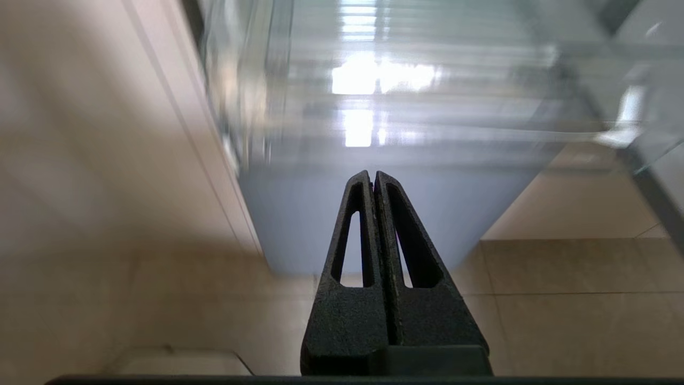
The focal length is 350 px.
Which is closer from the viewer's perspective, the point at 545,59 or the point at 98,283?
the point at 545,59

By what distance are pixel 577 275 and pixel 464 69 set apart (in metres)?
1.056

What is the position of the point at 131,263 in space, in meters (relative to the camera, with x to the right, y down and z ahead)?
(-0.704, 0.243, 1.151)

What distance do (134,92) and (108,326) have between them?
31.90 inches

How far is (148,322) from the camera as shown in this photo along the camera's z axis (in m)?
1.058

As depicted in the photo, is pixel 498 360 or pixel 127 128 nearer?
pixel 127 128

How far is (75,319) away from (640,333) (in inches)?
69.78

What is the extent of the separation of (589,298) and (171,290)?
1390mm

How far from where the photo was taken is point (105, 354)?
1.004m

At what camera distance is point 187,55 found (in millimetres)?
546

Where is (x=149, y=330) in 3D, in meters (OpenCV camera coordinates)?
(-0.586, 0.422, 1.046)

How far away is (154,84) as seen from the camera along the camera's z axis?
58.7cm

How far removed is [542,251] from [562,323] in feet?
0.830

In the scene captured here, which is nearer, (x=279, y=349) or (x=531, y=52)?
(x=531, y=52)

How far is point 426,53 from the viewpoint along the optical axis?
1.675ft

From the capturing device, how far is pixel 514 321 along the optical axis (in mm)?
1112

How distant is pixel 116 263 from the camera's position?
1.148 metres

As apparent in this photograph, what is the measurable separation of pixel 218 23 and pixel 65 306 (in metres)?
1.069

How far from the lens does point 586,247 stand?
4.157 ft

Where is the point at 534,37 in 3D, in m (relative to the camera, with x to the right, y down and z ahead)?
(0.284, -0.228, 0.511)

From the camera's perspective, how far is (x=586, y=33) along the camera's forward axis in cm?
46.0
